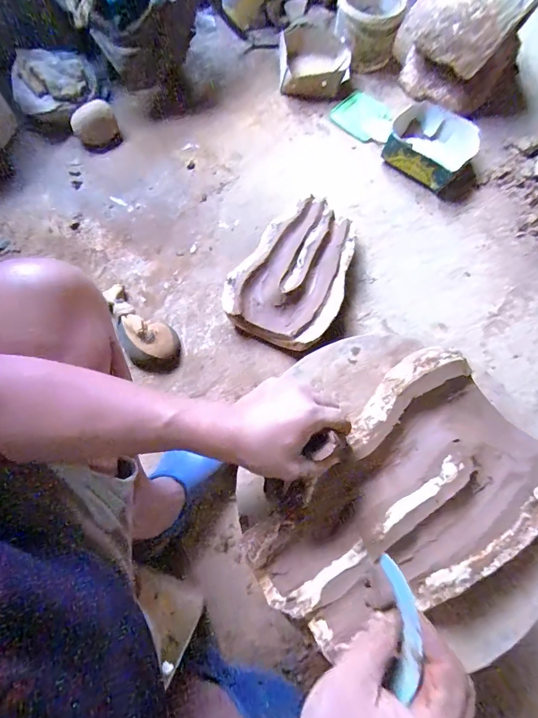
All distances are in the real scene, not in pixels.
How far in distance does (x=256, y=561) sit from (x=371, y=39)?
127.5 centimetres

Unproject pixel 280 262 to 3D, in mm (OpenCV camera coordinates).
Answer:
(25, -208, 849)

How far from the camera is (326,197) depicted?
923 mm

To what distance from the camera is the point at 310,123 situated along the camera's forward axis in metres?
1.041

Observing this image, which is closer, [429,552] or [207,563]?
[429,552]

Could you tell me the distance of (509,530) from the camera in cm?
43.4

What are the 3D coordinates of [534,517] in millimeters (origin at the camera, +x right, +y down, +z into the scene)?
(296, 177, 440)

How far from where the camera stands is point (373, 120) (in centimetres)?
105.8

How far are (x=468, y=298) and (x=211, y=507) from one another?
0.713 m

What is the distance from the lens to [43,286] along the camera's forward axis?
1.241 feet

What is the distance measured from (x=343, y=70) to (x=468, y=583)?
1209mm

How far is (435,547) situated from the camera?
0.434 meters

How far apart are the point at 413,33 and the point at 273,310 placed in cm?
83.3

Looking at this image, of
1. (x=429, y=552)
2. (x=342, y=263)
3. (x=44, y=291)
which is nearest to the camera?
(x=44, y=291)

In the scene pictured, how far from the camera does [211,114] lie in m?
1.049

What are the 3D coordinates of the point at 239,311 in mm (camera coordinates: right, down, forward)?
(-60, -95, 797)

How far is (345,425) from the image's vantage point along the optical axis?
1.302 ft

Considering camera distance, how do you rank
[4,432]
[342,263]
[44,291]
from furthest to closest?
[342,263] → [44,291] → [4,432]

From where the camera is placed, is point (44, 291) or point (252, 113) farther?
point (252, 113)

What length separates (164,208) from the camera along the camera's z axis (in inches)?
36.99

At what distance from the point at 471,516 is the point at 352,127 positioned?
100.8cm

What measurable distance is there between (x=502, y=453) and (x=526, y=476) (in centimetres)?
3.5
